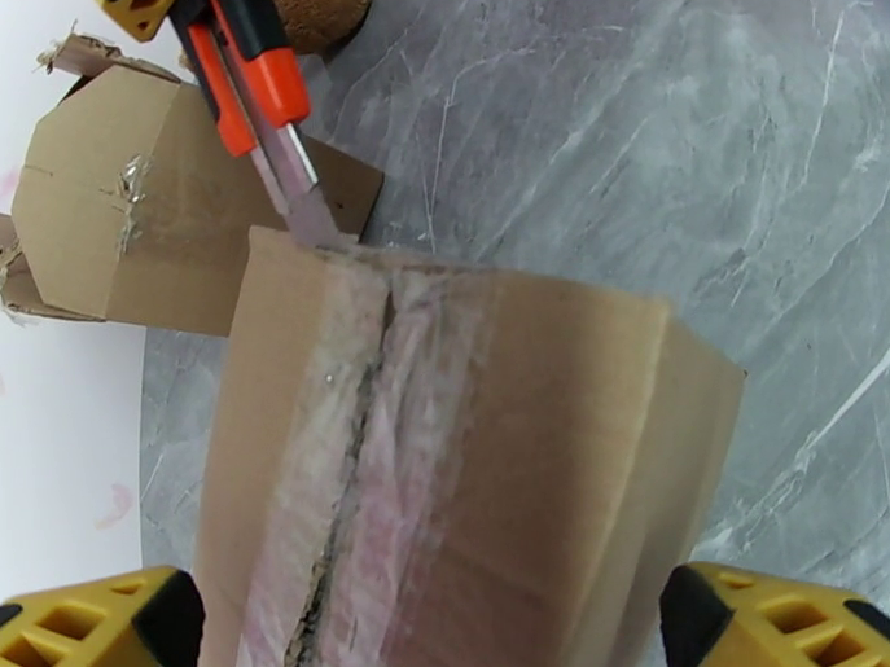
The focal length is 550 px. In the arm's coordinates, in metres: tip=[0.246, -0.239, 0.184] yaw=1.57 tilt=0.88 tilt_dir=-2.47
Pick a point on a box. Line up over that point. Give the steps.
Box: pixel (136, 209)
Going straight down, the gripper lands at: (481, 588)
Error right in the image ≈ -0.197 m
Error up in the image ≈ 0.134 m
Image right, in the arm's axes = (cos(yaw), sin(yaw)) = (cos(1.57), sin(1.57)) = (0.001, 1.000)
Image up, in the arm's axes = (-sin(yaw), cos(yaw)) = (-1.000, 0.001)
Move = error right × image right + error up × image up = -0.197 × (0.001, 1.000) + 0.134 × (-1.000, 0.001) = (-0.134, -0.197) m
Goal = tip + move = (0.246, -0.239) + (-0.134, -0.197) = (0.112, -0.436) m
Length of the move = √((-0.134)² + (-0.197)²) = 0.238 m
Lined up to begin with (within 0.02 m)? 0.238 ≥ 0.02, so no
